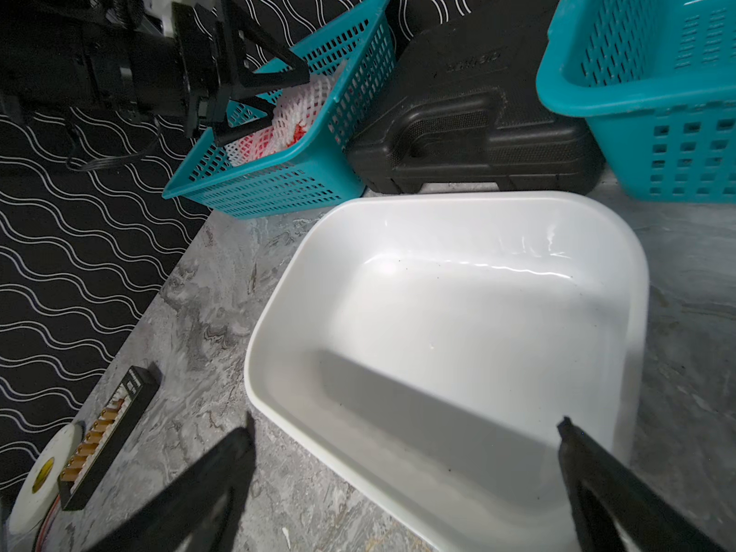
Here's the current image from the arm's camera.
**For alignment with the teal basket at pixel x=715, y=93, would you move the gripper left or right?
[A] right [B] left**
A

**How much does the wrist need to advance for the fingertips to be even with the teal basket at pixel x=715, y=93?
[A] 9.1 cm [B] 13.9 cm [C] 6.0 cm**
C

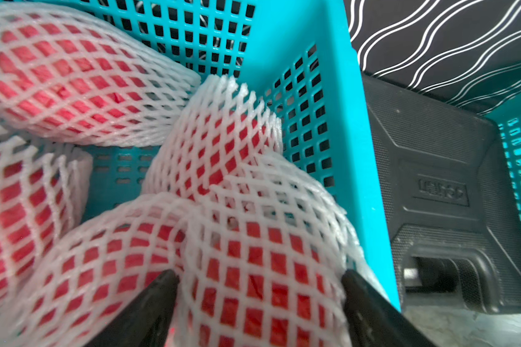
**How much does the wrist need to advance for the fingertips to be even with the teal basket at pixel x=272, y=38?
[A] 12.0 cm [B] 6.5 cm**
A

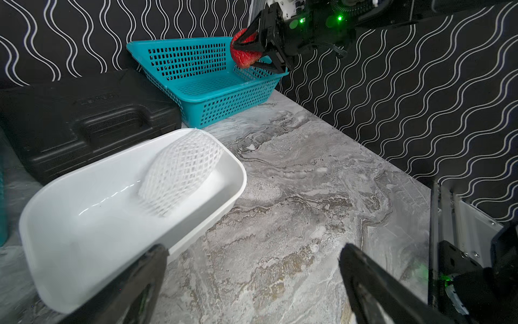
**How much does the wrist need to advance for the fingertips to be even with the white tub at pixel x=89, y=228?
[A] 45.9 cm [B] 22.9 cm [C] 11.5 cm**
C

